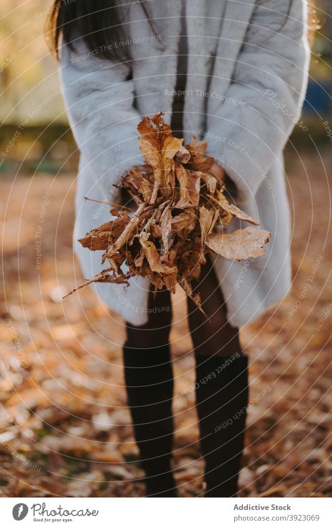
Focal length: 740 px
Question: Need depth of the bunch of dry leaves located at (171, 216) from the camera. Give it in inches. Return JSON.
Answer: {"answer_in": 51.5}

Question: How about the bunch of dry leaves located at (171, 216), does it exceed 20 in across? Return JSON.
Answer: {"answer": false}

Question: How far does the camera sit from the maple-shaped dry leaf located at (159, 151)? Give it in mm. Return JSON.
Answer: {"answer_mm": 1325}

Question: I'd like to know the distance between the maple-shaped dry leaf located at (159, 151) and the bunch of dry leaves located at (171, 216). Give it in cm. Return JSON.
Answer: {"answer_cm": 12.0}

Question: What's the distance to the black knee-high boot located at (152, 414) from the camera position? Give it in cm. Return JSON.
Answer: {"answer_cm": 158.5}

